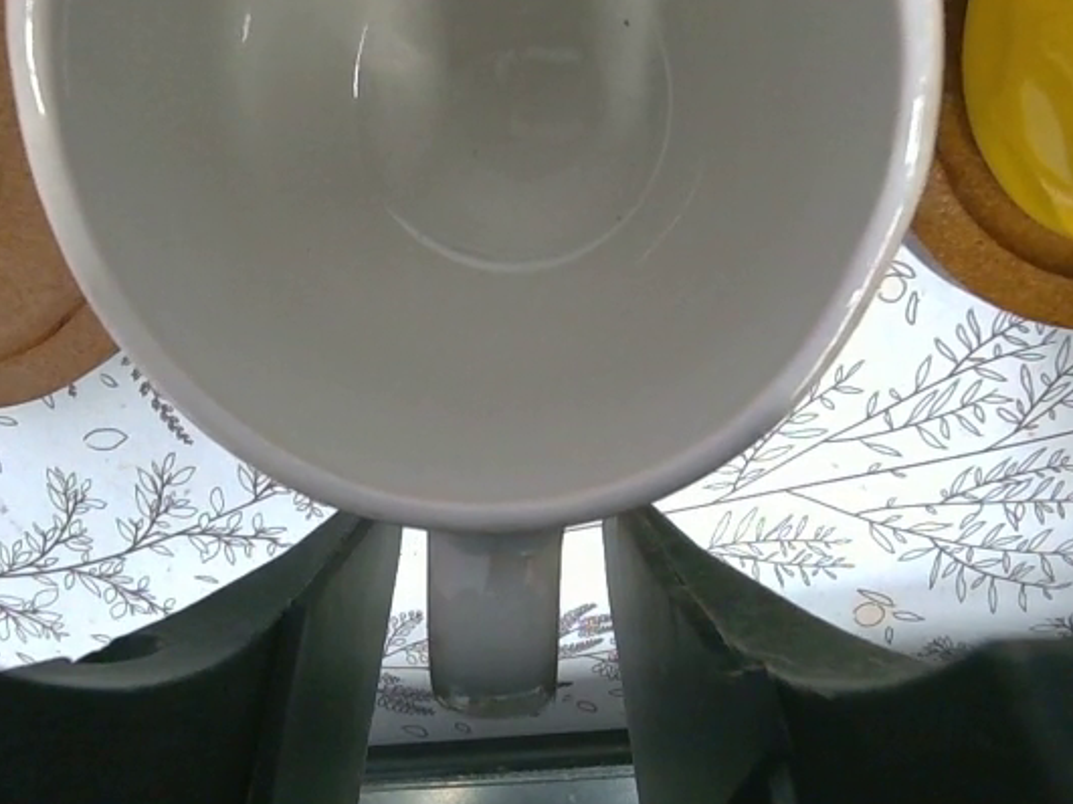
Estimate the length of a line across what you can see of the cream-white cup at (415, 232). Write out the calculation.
True size ~ 7.6 cm
Endpoints: (55, 232), (900, 232)
Size in pixels = 900 - 55 = 845 px
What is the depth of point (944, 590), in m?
0.190
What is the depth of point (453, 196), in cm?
12.8
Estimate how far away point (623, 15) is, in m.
0.123
